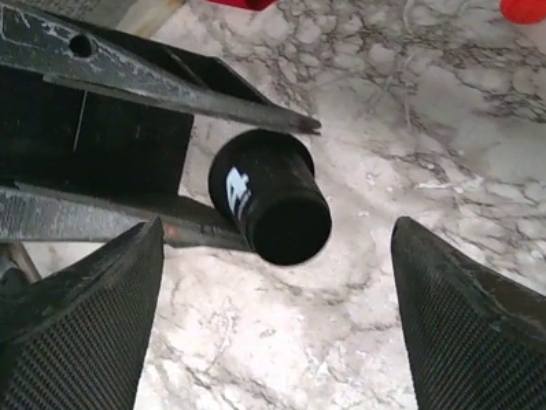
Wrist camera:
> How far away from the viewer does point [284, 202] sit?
14.8 cm or so.
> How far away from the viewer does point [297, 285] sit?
41.5 cm or so.
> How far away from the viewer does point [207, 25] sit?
59.0 cm or so.
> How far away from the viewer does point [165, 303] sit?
47.7 cm or so.
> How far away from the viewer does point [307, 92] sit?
47.9 cm or so.
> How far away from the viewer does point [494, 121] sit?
37.9 cm or so.
